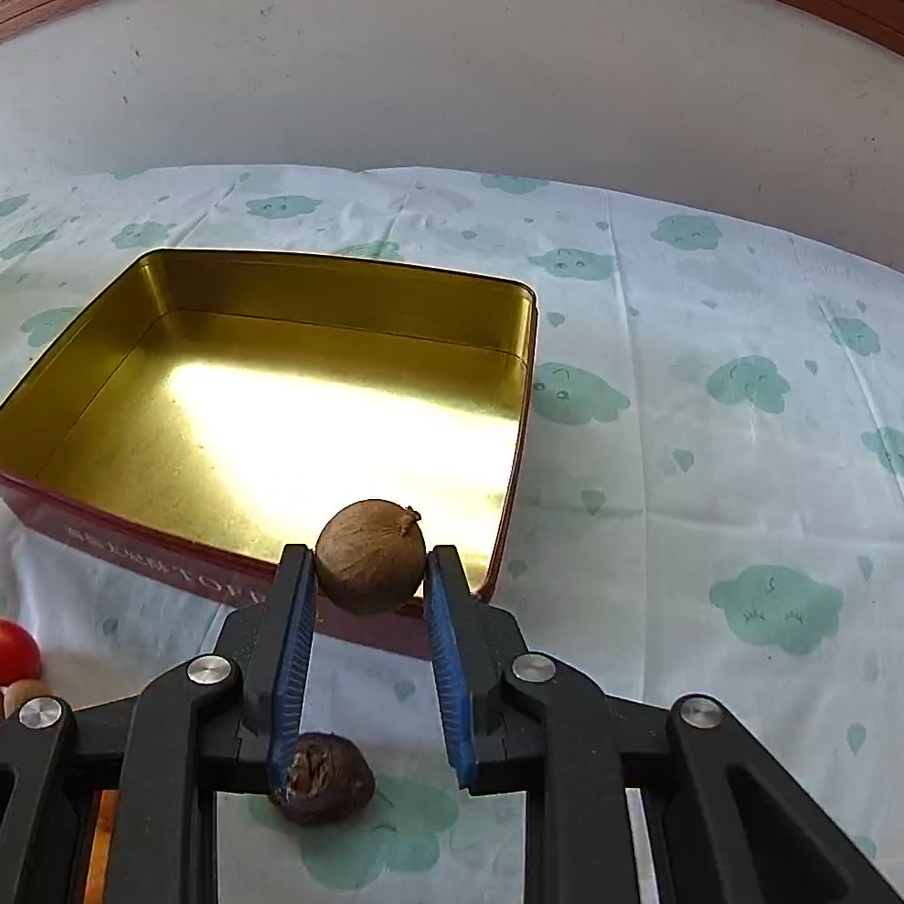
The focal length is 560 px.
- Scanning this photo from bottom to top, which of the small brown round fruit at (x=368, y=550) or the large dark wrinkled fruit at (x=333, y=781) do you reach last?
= the small brown round fruit
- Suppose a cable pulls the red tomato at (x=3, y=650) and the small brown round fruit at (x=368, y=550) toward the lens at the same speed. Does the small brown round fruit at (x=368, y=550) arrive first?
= yes
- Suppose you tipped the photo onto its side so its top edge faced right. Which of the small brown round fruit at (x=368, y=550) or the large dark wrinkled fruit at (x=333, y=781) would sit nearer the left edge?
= the large dark wrinkled fruit
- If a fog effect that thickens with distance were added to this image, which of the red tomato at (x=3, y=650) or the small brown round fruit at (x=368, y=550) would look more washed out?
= the red tomato
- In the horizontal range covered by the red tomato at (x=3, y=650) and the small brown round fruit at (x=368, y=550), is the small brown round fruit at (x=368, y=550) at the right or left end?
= right
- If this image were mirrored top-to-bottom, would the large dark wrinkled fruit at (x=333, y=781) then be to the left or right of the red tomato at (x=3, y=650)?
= right
